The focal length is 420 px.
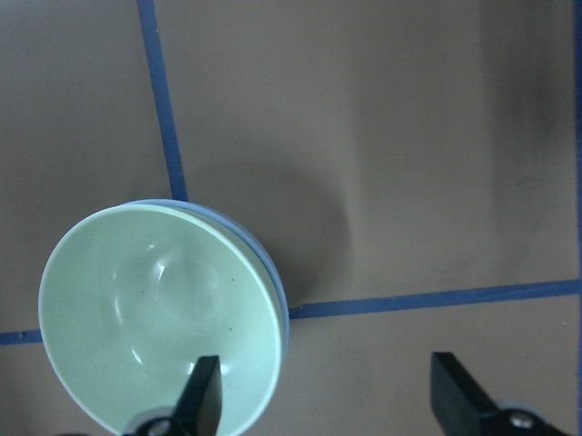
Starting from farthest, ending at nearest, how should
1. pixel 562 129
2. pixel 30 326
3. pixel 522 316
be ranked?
1. pixel 30 326
2. pixel 522 316
3. pixel 562 129

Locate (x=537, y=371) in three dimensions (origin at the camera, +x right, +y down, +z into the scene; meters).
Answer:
(0.157, 0.098, 0.270)

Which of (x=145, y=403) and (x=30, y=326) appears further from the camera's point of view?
(x=30, y=326)

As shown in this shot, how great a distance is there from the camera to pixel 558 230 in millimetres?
251

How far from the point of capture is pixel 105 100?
26.8cm

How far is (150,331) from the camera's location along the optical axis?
27.9 cm

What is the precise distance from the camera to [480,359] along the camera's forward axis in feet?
0.895

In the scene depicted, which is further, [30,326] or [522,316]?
[30,326]

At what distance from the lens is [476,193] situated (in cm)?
25.3

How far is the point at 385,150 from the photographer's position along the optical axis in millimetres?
254

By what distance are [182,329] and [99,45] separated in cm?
18.9

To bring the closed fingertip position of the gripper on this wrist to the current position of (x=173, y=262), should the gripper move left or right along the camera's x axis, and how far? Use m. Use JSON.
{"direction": "left", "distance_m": 0.090}

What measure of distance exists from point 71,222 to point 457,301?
26.1 centimetres

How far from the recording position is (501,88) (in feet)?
0.786

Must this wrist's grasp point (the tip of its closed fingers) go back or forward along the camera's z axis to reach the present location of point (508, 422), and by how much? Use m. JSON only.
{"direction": "back", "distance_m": 0.056}

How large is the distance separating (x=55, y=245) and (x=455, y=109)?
27.7cm

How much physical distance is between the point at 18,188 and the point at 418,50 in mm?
274

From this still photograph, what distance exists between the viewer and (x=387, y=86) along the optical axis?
246 mm

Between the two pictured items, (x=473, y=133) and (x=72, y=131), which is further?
(x=72, y=131)

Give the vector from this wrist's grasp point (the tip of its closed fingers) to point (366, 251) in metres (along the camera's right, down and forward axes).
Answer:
(0.035, -0.037, 0.107)

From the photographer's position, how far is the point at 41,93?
272mm

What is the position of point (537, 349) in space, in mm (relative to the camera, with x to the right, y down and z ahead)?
(155, 83, 267)

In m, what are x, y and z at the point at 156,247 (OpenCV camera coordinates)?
(-0.087, 0.019, 0.271)

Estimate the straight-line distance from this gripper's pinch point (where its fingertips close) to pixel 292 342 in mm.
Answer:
130

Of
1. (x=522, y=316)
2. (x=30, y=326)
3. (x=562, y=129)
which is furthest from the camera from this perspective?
(x=30, y=326)

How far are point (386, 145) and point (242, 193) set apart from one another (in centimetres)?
9.4

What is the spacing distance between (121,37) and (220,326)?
0.192 meters
